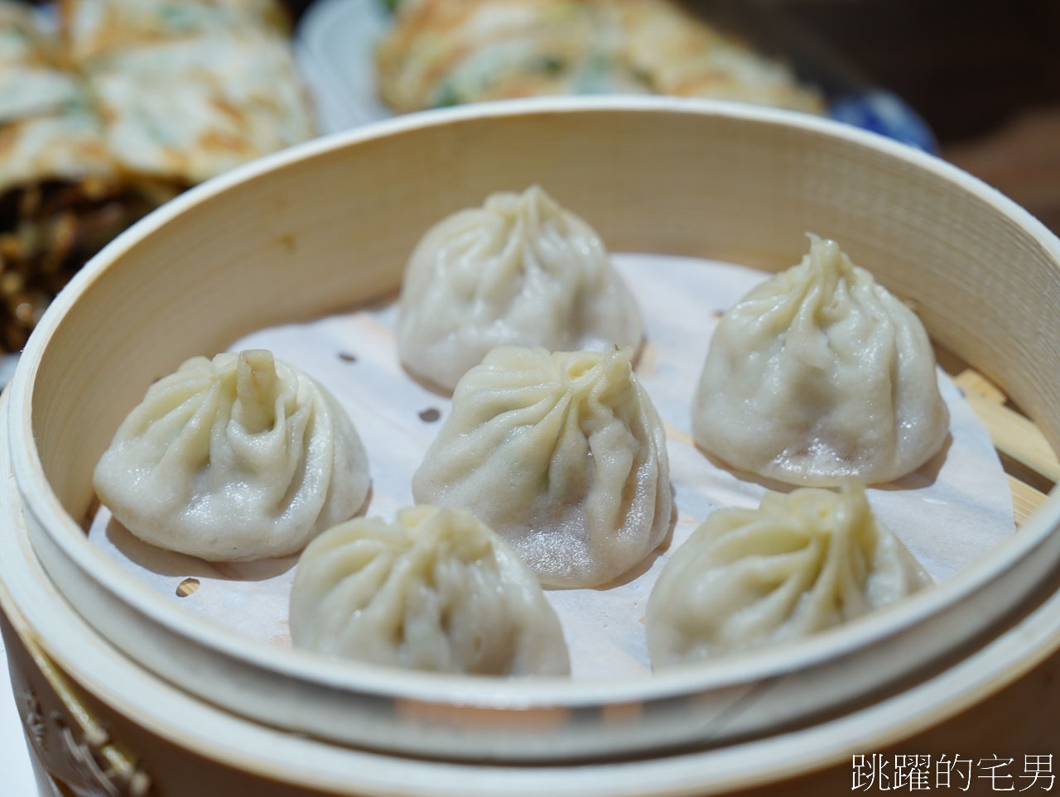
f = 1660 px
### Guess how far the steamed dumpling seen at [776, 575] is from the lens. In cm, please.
~29.7 cm

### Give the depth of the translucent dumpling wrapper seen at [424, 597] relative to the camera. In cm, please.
~28.7 cm

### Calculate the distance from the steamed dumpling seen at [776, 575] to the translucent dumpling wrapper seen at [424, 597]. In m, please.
~0.063 m

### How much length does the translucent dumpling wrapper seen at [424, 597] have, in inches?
~1.9 in

